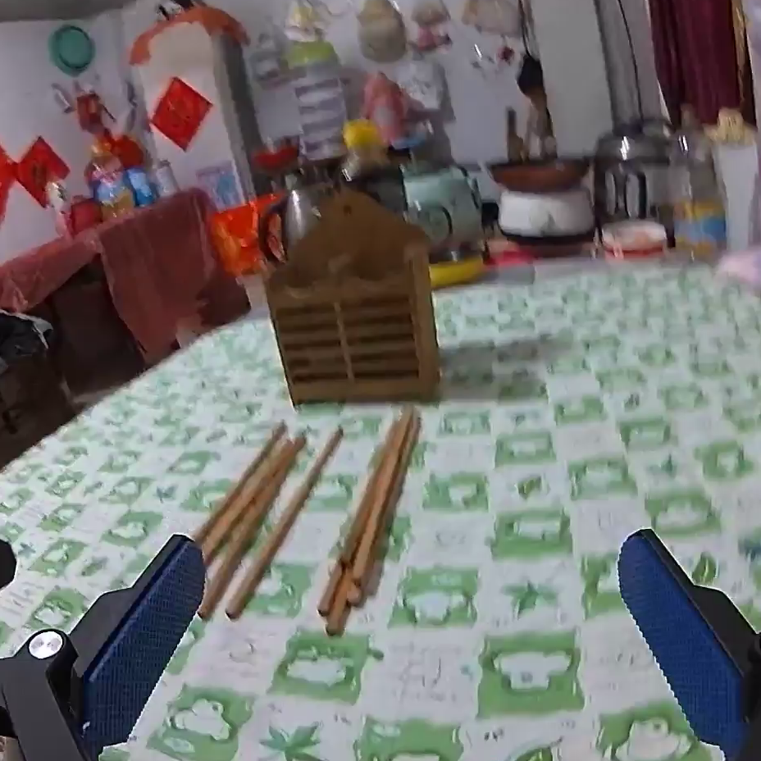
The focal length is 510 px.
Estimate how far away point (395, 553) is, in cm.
30.5
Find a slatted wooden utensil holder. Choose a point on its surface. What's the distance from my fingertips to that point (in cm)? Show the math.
Where the fingertips would meet: pixel (417, 533), depth ≈ 12.9 cm
Slatted wooden utensil holder: pixel (350, 304), depth ≈ 43.4 cm
Forward = object depth - fingertip depth = 43.4 - 12.9 = 30.5 cm
Right of the fingertips ≈ -5.5 cm
Down from the fingertips ≈ -11.5 cm
Distance = √(forward² + right² + down²) = √(30.5² + (-5.5)² + (-11.5)²) = 33.1 cm
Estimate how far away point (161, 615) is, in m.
0.084
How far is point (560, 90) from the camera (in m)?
2.032
